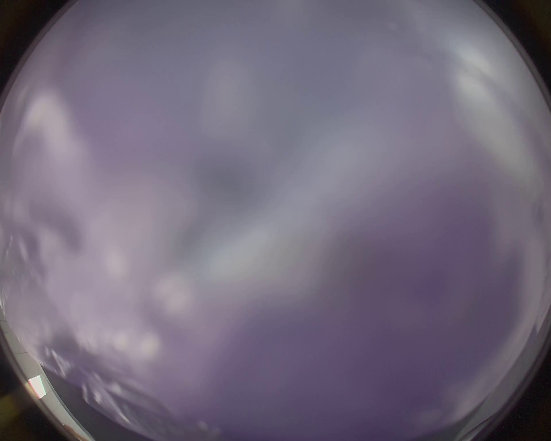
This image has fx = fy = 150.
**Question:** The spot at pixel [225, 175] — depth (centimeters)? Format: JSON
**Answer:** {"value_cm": 9.0}

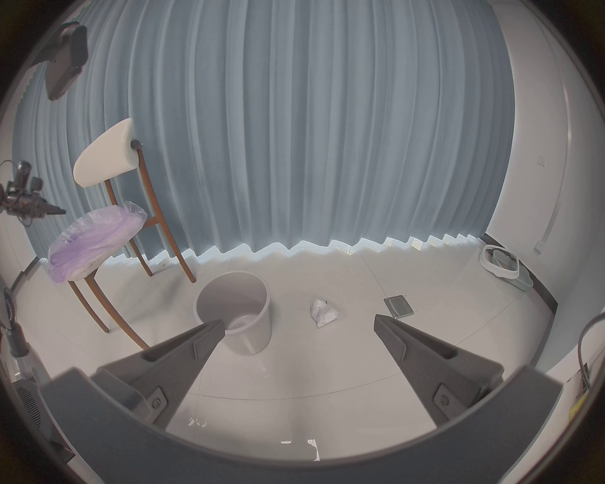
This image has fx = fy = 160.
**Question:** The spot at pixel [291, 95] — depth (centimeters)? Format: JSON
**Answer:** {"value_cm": 51.8}

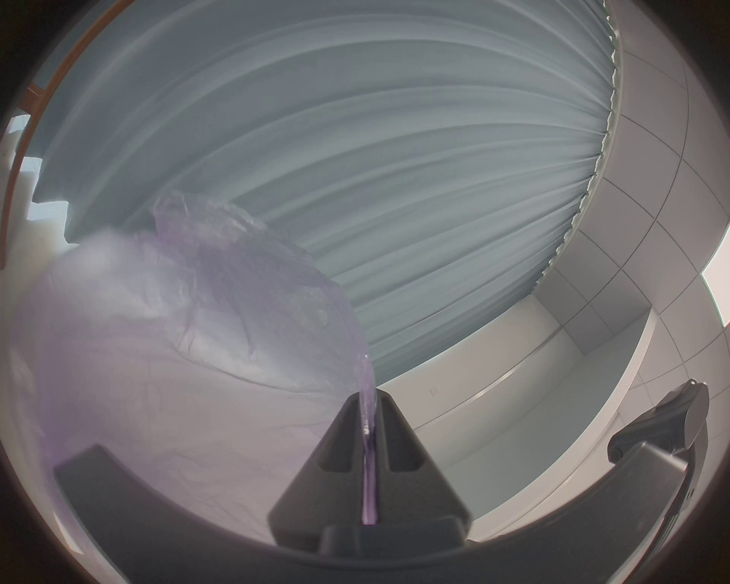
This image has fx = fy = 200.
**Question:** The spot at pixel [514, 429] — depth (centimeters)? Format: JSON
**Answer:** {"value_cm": 145.4}

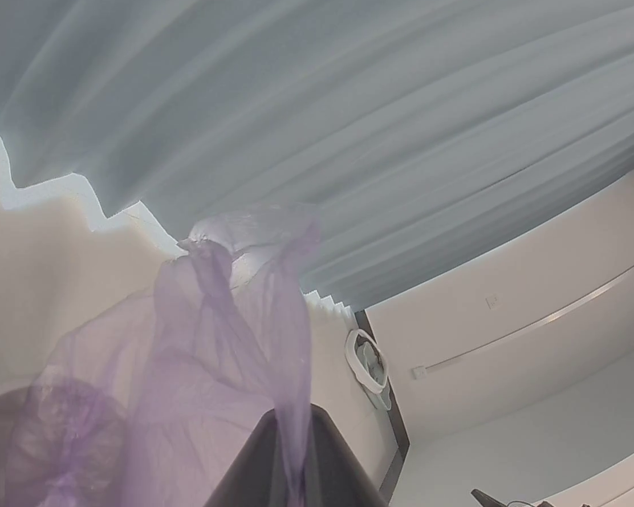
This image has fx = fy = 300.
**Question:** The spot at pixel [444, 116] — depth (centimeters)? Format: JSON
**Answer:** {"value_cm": 65.9}

